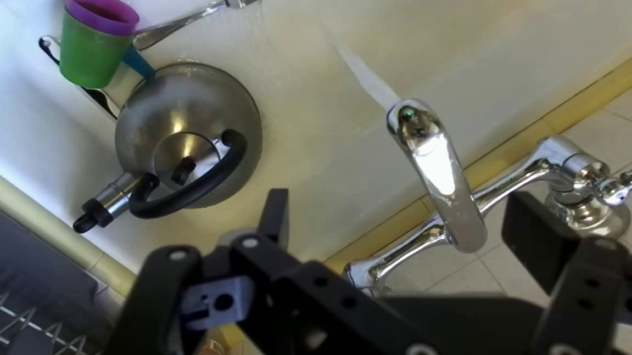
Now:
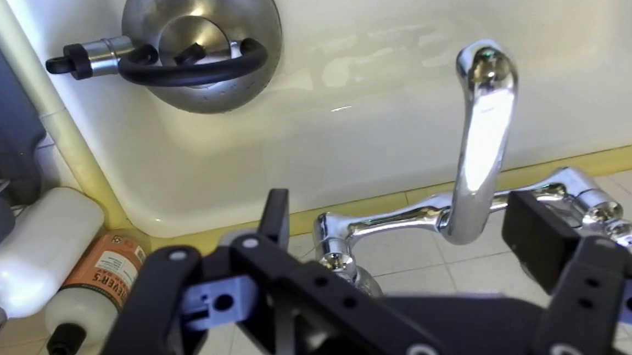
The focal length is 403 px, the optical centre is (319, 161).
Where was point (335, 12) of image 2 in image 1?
[292, 64]
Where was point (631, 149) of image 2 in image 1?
[615, 73]
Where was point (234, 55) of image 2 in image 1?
[219, 150]
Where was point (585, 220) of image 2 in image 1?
[576, 186]
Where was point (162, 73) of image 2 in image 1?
[167, 202]
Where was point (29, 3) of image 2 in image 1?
[41, 183]
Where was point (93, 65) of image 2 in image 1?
[110, 210]
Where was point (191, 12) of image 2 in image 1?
[171, 131]
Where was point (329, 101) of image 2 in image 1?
[322, 140]
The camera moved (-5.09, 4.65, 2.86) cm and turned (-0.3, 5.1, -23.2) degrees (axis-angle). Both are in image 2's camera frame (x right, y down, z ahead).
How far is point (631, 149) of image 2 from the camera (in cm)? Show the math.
Match in image 1: (615, 73)
Lens distortion: small
Without the rotation = (615, 73) rotated by (0.3, -5.1, 23.2) degrees = (574, 186)
Disparity in x = 574 - 631 = -57 px
Pixels from centre = 574 - 319 = 255 px
Depth = (focal length * move right - pixels from centre * move ahead) / disparity = (403 * (-5.09) - 255 * 2.86) / (-57) = (-2051.27 - 729.3) / (-57) = -2780.57 / (-57) = 48.8 cm
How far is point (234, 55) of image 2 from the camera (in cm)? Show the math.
Match in image 1: (219, 150)
Lens distortion: small
Without the rotation = (219, 150) rotated by (0.3, -5.1, 23.2) degrees = (194, 101)
Disparity in y = 101 - 55 = 46 px
Pixels from centre = 101 - 161 = -60 px
Depth = (focal length * move down - pixels from centre * move ahead) / disparity = (403 * 4.65 - (-60) * 2.86) / 46 = (1873.95 - (-171.6)) / 46 = 2045.55 / 46 = 44.5 cm
